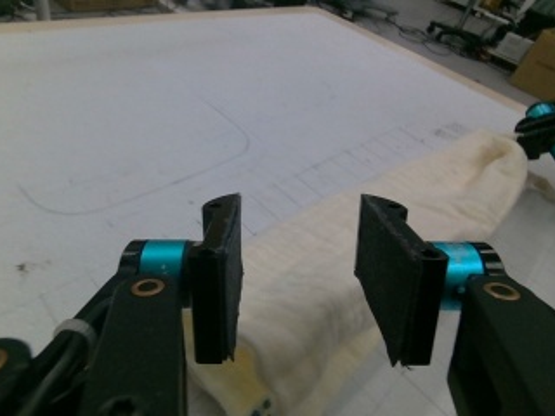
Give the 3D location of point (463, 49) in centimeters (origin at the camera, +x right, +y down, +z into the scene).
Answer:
(155.0, -132.3, 317.3)

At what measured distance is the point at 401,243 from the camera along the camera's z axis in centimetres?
7.9

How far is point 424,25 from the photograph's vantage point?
11.144 ft

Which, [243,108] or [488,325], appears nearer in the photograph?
[488,325]

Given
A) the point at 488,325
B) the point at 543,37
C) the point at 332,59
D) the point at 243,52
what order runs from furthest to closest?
the point at 543,37
the point at 332,59
the point at 243,52
the point at 488,325

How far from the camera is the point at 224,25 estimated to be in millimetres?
435

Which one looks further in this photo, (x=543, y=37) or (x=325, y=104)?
(x=543, y=37)

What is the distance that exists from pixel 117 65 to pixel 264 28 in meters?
0.214

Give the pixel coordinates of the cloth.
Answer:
(432, 186)

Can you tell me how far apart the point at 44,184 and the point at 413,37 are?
3.448 meters

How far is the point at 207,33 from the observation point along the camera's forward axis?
0.402m

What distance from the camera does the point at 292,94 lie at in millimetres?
339

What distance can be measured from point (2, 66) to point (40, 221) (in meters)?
0.168

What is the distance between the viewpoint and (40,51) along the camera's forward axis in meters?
0.297

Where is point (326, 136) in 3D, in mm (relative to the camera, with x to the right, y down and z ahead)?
(38, -56, 297)

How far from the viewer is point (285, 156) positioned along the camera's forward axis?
0.262m

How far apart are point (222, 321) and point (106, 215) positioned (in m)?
0.139

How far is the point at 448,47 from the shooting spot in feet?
10.220
